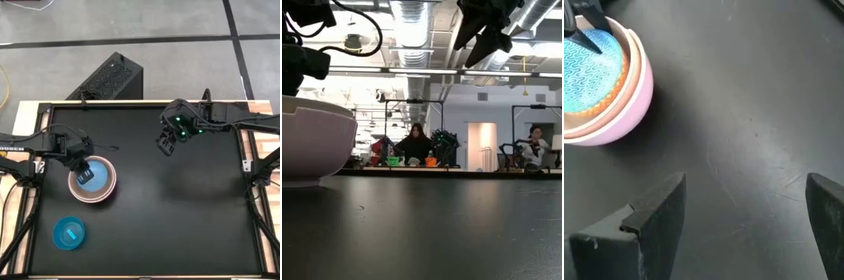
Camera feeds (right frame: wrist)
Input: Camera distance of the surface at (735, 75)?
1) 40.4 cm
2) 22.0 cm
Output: 1
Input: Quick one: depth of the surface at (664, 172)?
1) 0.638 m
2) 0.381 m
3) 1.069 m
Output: 2
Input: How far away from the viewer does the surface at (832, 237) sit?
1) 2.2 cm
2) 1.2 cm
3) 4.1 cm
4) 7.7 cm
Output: 4
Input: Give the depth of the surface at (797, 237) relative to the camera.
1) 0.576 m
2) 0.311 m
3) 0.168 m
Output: 2
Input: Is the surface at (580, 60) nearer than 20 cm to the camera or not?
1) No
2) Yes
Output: 1
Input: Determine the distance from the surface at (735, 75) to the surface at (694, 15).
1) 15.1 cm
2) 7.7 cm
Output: 1
